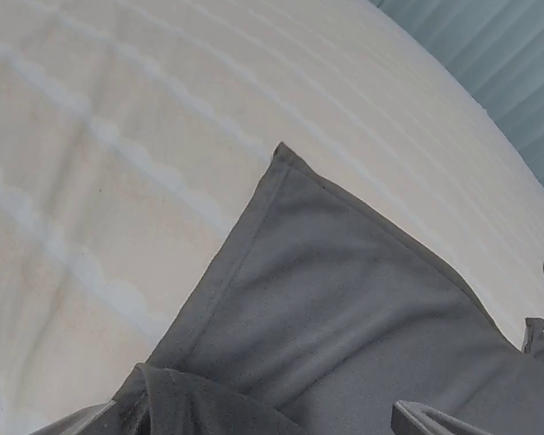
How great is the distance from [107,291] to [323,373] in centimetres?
12.9

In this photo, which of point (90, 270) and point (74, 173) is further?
point (74, 173)

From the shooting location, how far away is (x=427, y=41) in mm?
1213

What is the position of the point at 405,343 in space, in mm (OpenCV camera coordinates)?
(101, 91, 200)

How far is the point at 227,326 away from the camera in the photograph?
0.149 m

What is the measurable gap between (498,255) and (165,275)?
46.1cm

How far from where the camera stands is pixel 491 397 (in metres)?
0.222

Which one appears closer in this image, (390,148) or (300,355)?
(300,355)

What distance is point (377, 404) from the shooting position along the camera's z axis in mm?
164

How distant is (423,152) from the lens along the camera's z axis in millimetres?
403

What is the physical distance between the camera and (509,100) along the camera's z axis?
1.173 m

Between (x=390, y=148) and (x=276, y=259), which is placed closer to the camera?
(x=276, y=259)

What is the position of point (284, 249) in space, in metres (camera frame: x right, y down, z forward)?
(0.008, 0.021, 0.192)

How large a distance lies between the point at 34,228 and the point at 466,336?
347mm

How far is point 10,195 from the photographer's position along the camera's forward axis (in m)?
0.132

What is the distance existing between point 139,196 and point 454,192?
0.405 meters

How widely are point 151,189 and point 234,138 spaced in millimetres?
85

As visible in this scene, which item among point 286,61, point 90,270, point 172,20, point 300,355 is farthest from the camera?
point 286,61

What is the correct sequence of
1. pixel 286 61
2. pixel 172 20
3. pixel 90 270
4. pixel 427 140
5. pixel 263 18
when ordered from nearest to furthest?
1. pixel 90 270
2. pixel 172 20
3. pixel 286 61
4. pixel 263 18
5. pixel 427 140

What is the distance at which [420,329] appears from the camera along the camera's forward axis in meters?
0.215

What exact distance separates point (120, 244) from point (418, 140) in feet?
1.378

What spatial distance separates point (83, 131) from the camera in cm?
17.4

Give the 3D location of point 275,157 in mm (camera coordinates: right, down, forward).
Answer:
(3, -48, 238)
